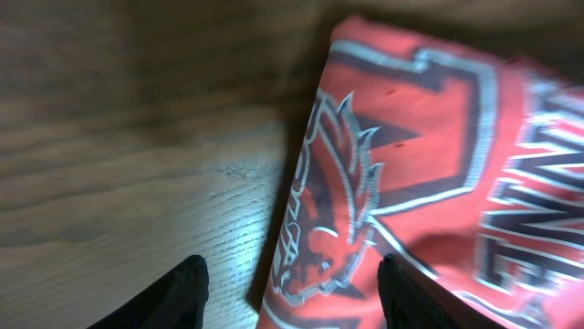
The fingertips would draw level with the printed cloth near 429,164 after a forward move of 3.9 centimetres.
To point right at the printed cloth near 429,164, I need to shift 5.7 centimetres to the right and 1.8 centimetres up.
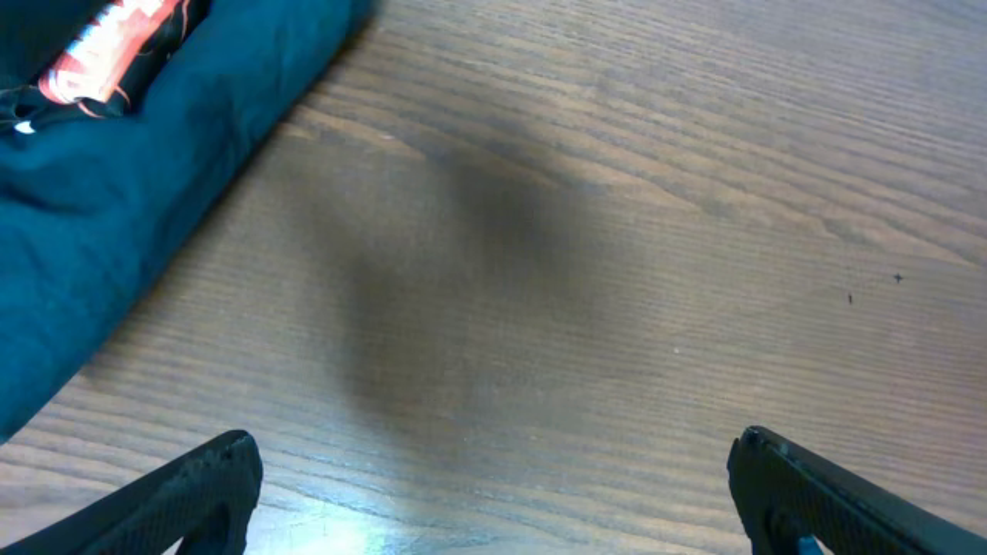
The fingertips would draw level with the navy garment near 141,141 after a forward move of 11.8 centimetres.
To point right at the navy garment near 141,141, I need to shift 13.3 centimetres to the left and 3.7 centimetres up.
